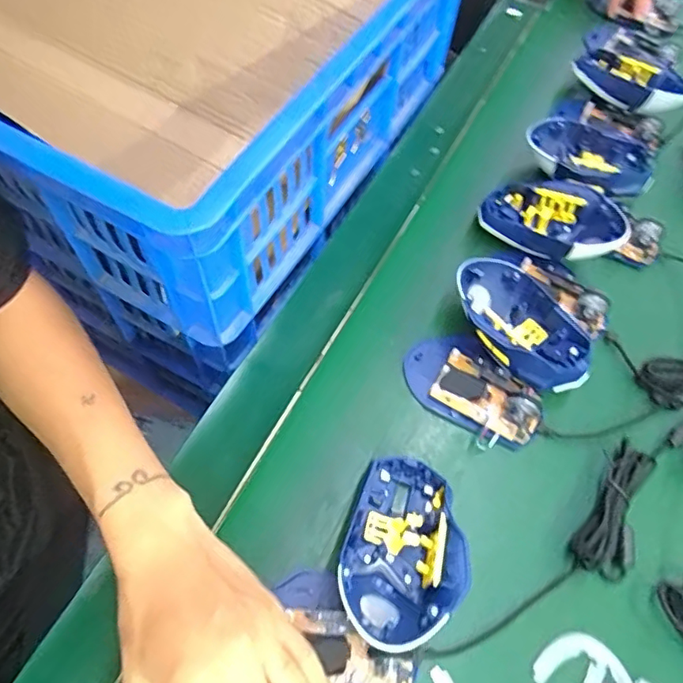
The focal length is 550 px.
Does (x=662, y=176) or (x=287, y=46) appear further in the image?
(x=662, y=176)

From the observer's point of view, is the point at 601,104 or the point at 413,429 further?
the point at 601,104

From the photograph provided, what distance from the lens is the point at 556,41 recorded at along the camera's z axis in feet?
2.125

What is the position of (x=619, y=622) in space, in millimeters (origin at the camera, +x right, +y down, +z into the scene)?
(179, 181, 352)

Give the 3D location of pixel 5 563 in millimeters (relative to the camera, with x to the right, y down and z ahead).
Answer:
(-231, 152, 376)

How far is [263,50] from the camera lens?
0.493 metres

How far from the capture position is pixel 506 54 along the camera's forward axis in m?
0.636

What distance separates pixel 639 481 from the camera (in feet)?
1.258

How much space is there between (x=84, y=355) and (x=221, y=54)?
0.309 meters

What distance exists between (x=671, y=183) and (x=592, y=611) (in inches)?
16.41

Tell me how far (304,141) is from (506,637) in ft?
1.207

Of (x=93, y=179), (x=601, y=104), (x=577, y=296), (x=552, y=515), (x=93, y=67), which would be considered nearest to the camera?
(x=93, y=179)

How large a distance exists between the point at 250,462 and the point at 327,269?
0.581 ft

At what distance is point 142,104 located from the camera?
50.8 centimetres

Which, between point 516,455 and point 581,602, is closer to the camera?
point 581,602

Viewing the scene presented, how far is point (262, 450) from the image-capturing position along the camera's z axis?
396 mm

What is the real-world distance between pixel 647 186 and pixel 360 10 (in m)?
0.312

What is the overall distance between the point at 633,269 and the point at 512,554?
0.932 ft

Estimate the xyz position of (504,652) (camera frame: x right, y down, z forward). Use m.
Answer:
(0.102, 0.195, 0.342)

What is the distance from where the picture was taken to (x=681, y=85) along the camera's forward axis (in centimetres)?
56.3

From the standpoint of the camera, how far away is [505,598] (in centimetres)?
35.8

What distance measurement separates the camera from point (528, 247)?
471 mm

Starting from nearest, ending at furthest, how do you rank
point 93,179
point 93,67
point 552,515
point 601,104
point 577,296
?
point 93,179 < point 552,515 < point 577,296 < point 93,67 < point 601,104
